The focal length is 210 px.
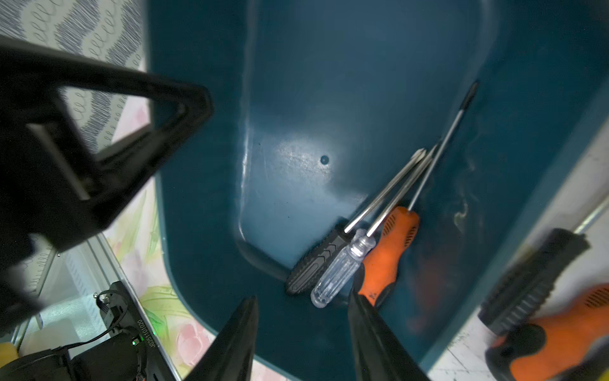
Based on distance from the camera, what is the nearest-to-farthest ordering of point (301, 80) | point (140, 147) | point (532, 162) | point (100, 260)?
point (532, 162) → point (140, 147) → point (301, 80) → point (100, 260)

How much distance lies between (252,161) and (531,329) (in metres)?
0.216

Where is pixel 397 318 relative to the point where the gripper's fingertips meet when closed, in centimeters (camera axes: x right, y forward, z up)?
(5.7, 3.2, -2.2)

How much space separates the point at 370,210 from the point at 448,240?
5.9 cm

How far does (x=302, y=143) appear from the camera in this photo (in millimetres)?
166

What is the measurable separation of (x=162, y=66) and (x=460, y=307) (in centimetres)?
16.9

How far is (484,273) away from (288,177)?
0.432 ft

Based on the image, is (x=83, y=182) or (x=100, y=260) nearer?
(x=83, y=182)

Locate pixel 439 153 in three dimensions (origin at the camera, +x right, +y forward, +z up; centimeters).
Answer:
(8.6, 13.3, 2.0)

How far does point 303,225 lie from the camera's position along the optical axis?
0.185 metres

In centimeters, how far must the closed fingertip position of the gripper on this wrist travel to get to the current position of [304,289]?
9.4

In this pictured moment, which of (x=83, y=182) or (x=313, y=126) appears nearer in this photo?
(x=83, y=182)

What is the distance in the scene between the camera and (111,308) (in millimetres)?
334

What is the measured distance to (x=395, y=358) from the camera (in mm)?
60

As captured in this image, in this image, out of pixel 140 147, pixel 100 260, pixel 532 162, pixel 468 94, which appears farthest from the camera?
pixel 100 260

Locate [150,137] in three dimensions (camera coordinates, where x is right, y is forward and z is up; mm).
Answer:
(-74, 104, 23)

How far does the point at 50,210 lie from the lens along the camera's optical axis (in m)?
0.070

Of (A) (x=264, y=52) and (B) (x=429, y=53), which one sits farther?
(A) (x=264, y=52)

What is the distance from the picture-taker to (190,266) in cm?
16.2

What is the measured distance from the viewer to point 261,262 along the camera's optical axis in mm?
200

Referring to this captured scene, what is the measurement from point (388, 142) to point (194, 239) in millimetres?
157

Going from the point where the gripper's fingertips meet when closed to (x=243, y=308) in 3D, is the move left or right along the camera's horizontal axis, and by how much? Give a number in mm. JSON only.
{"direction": "left", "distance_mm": 23}

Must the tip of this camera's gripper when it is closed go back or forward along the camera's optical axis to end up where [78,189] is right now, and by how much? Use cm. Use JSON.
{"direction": "back", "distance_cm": 1.8}

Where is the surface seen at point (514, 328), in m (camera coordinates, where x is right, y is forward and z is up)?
(0.133, 0.133, -0.082)

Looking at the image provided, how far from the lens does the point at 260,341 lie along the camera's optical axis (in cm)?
15.2

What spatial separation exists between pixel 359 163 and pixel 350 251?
0.062m

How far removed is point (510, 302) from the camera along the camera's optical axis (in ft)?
0.438
